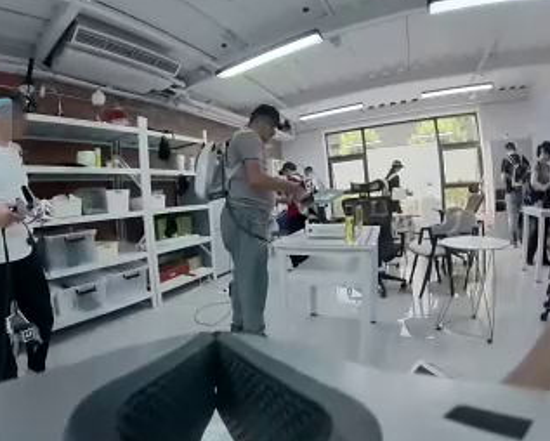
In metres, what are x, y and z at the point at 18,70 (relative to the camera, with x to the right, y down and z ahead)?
(-2.317, -1.439, 1.467)

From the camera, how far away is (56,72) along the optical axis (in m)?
1.768

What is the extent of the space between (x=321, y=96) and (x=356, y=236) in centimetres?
339.6

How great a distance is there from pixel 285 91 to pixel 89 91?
3.099 metres

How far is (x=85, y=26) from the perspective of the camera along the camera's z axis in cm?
147.2

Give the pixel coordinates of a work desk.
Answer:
(342, 263)

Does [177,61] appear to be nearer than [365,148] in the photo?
Yes

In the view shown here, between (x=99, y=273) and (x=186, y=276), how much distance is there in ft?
3.561

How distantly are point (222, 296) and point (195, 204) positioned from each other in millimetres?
1169

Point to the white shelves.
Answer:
(110, 217)

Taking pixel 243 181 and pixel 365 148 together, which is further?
pixel 365 148

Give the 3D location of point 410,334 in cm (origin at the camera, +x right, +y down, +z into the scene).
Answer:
(103.9, 84.1, 188.5)

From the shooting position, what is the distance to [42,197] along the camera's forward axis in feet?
5.910

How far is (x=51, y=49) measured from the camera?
1643mm

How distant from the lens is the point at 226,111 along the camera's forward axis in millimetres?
3900

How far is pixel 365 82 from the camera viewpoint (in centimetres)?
394.9

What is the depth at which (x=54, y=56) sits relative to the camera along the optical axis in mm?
1659

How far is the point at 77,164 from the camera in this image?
6.060ft

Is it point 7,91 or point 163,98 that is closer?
point 7,91
